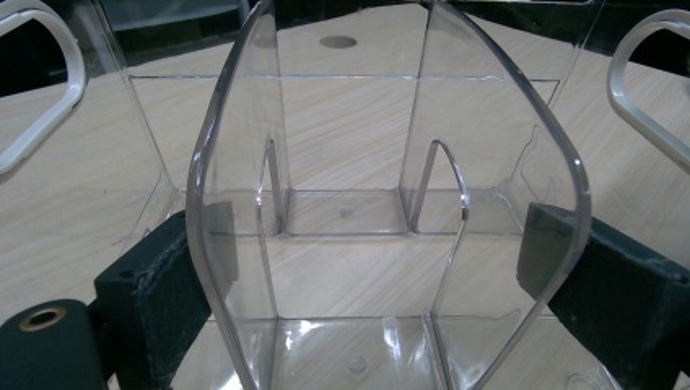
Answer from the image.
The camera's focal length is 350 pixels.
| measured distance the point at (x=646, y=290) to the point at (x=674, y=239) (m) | 0.230 |
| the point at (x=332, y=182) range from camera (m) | 0.262 |
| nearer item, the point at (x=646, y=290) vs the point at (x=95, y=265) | point at (x=646, y=290) |
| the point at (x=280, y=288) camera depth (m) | 0.196 |
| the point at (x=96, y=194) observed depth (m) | 0.247 |
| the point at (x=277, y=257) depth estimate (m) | 0.211 |
